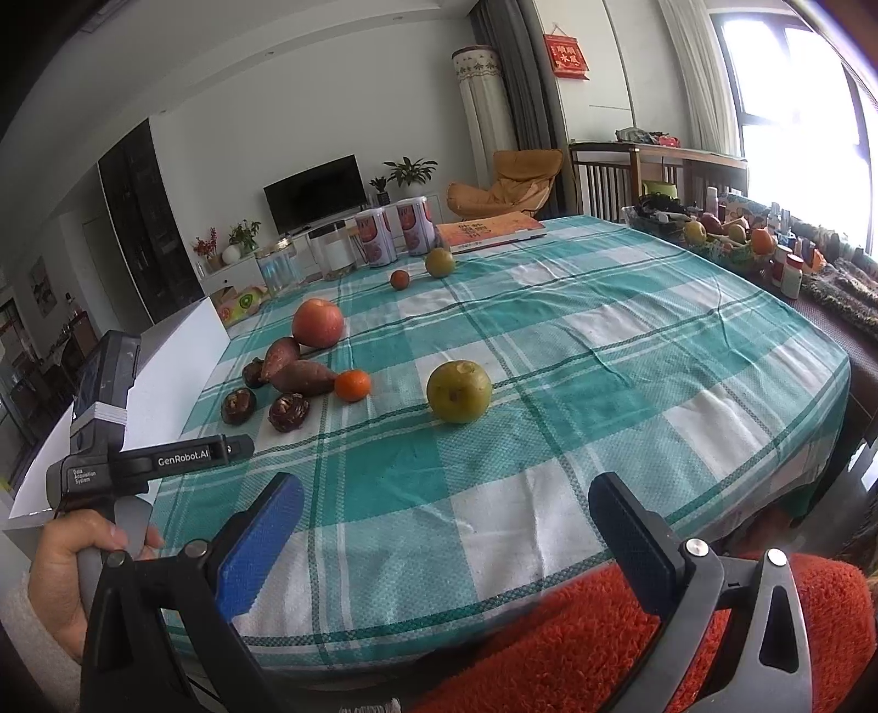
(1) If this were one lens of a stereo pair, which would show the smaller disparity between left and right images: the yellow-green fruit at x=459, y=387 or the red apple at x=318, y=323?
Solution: The red apple.
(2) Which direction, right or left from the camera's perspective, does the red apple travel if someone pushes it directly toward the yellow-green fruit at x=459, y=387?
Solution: Right.
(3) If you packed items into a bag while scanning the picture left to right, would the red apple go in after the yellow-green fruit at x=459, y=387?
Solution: No.
